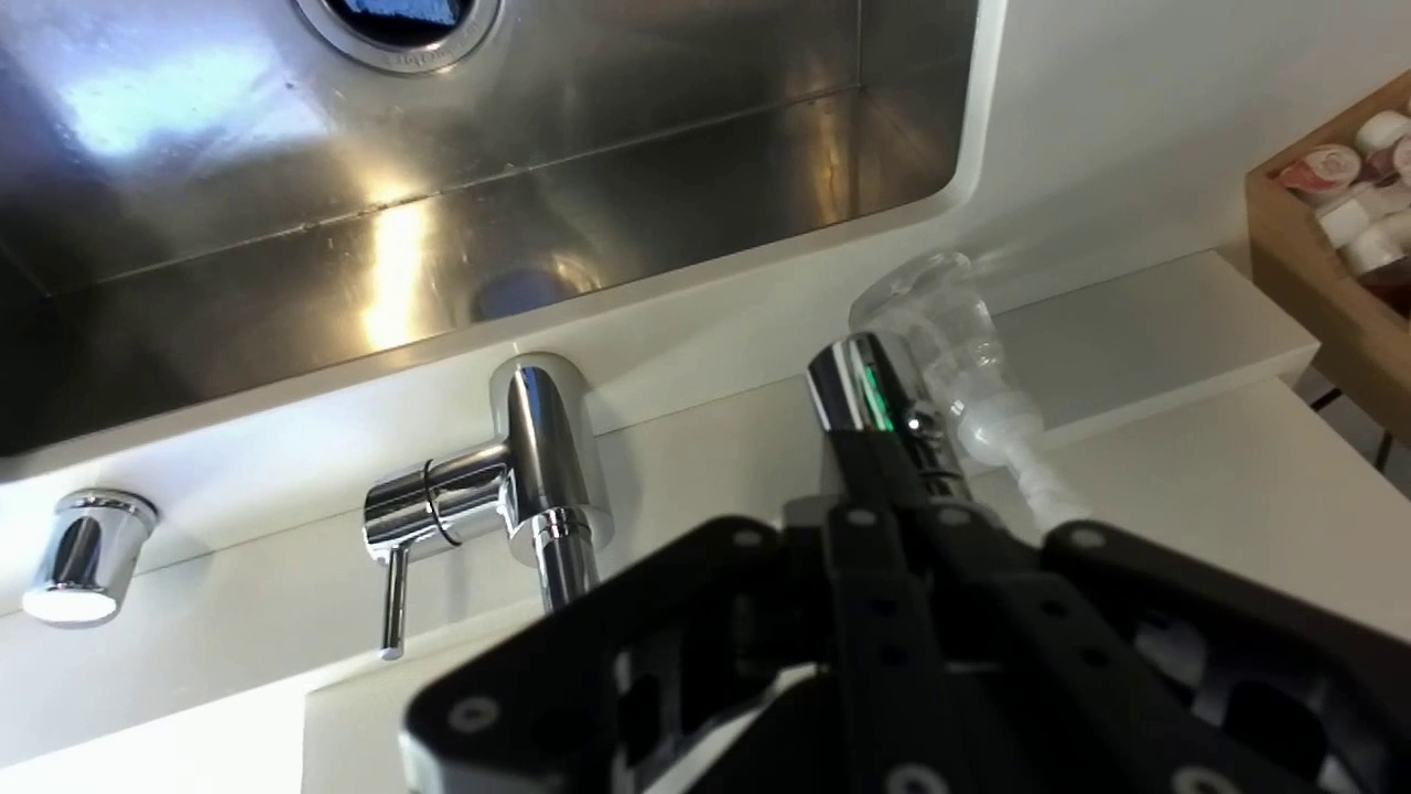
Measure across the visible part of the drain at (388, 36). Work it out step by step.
True size ≈ 9.2 cm
Endpoints: (322, 36), (485, 36)
Size in the image = 485 - 322 = 163 px
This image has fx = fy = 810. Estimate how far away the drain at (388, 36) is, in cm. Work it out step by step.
Depth = focal length × true size / size in the image = 810 × 9.2 / 163 = 45.7 cm
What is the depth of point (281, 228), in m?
0.547
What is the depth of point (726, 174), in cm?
57.2
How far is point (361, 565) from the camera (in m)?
0.483
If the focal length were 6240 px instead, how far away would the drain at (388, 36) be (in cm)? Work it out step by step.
Depth = focal length × true size / size in the image = 6240 × 9.2 / 163 = 352.2 cm
